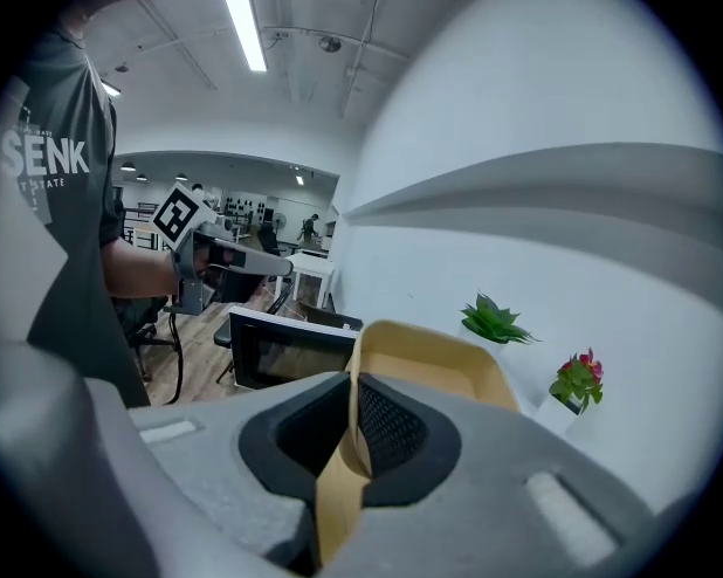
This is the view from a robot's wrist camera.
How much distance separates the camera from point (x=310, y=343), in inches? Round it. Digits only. 15
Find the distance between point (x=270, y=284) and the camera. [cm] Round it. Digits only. 299
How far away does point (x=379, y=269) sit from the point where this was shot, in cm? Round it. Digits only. 132
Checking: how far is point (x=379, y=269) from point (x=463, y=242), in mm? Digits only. 769
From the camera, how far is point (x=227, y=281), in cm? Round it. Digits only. 20
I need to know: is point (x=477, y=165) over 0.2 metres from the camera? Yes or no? yes
